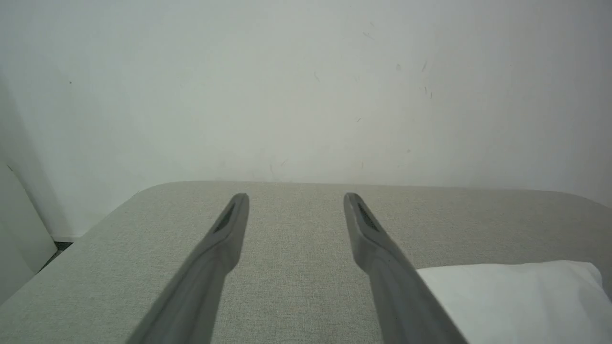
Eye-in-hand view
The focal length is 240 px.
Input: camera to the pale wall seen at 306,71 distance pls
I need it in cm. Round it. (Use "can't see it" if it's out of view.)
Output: around 58 cm
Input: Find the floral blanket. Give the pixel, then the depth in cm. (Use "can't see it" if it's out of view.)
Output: can't see it
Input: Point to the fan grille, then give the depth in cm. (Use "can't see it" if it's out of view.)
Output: can't see it
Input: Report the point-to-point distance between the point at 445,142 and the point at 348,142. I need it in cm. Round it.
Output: around 27 cm
